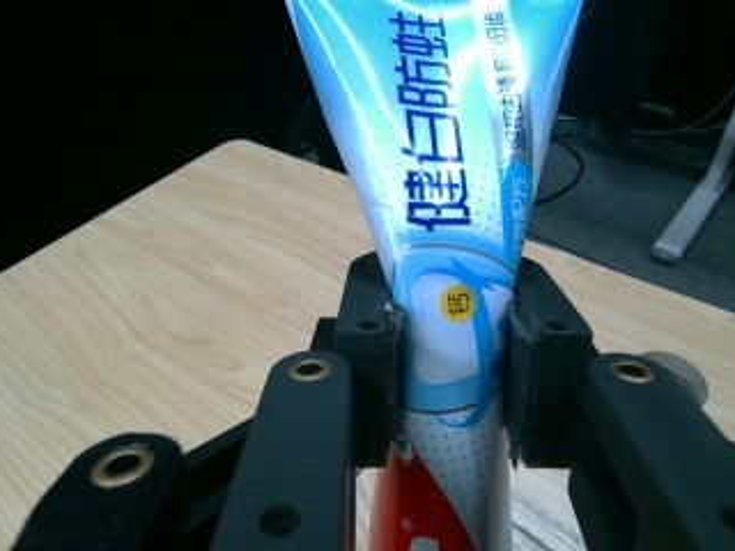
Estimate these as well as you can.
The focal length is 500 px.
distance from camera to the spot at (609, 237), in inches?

51.9in

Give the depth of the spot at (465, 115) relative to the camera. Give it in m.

0.085m

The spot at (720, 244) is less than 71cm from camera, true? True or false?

false

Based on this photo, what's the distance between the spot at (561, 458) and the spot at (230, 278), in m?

0.401m

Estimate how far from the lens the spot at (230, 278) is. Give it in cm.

44.8cm

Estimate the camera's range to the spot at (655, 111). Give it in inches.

67.0in

